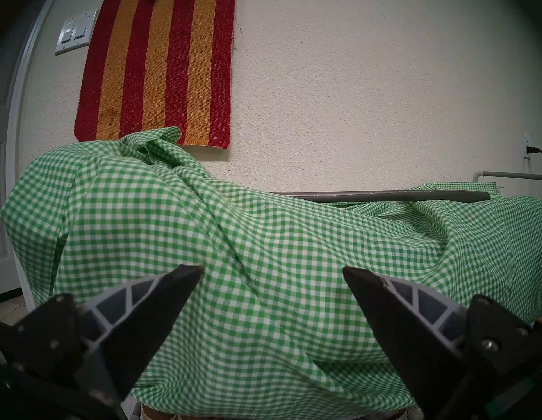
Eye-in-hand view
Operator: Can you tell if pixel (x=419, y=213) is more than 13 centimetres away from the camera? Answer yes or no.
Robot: Yes.
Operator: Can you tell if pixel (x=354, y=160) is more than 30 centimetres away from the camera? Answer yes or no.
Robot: Yes.
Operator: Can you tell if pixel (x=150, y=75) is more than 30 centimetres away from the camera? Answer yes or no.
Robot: Yes.
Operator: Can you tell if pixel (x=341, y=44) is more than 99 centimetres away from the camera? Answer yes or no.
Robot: No.
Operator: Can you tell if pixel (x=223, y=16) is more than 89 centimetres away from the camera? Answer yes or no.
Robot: No.
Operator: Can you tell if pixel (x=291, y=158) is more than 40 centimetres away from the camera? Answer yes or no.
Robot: Yes.
